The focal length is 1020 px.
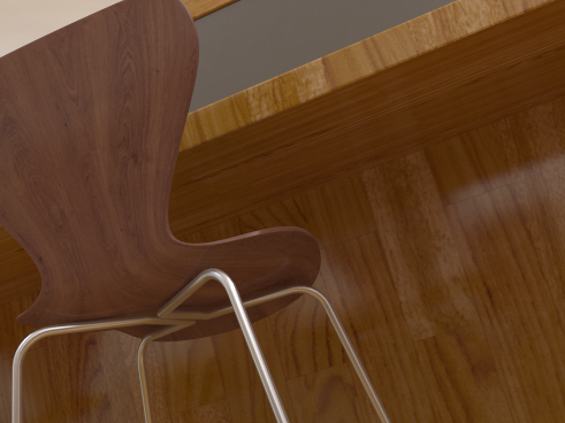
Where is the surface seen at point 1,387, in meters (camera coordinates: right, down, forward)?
(-0.55, 0.35, 2.00)

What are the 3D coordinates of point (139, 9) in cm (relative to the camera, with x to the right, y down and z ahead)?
(-17, -24, 118)

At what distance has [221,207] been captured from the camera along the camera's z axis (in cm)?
173

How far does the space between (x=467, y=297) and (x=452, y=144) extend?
253 mm

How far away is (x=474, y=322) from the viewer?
166 cm

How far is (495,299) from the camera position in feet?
5.40

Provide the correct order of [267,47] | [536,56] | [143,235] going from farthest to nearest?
1. [267,47]
2. [536,56]
3. [143,235]

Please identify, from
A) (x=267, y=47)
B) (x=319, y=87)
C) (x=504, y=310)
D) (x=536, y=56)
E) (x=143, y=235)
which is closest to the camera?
(x=143, y=235)

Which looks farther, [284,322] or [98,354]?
[98,354]

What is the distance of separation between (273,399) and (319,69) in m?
0.45

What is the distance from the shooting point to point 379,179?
174cm

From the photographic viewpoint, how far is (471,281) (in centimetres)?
166

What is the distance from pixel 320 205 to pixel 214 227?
0.68ft

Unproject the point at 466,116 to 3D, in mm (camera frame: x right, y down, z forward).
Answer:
(286, -148, 1596)

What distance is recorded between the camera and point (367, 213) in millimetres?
1744

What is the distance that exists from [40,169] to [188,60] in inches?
8.9

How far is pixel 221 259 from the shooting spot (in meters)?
1.18

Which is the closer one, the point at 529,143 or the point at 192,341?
the point at 529,143

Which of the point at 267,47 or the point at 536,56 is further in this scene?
the point at 267,47

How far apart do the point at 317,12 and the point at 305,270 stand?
66 centimetres

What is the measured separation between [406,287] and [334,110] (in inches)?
17.1

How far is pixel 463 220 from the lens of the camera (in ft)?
5.51

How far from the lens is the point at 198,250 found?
3.82 ft
